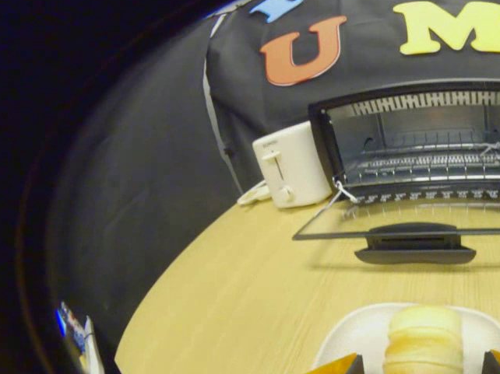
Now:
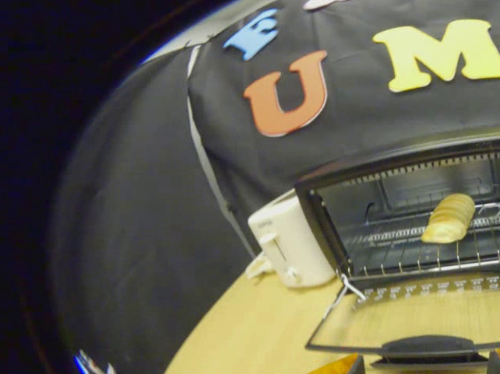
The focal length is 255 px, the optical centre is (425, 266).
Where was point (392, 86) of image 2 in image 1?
[403, 49]
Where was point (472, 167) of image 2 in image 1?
[468, 116]
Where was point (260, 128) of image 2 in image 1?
[270, 78]
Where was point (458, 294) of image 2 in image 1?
[444, 206]
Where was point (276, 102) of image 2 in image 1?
[290, 57]
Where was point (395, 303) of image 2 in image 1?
[384, 208]
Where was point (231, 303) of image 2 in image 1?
[219, 230]
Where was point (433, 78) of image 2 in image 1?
[442, 46]
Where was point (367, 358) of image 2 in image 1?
[350, 258]
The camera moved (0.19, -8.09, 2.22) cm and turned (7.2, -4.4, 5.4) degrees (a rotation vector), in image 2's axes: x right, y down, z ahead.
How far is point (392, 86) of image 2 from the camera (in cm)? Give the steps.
In image 1: (403, 49)
Lens distortion: too large to triangulate
Estimated depth ≈ 49.8 cm
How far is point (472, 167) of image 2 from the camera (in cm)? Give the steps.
In image 1: (468, 116)
Lens distortion: too large to triangulate
Estimated depth ≈ 41.9 cm
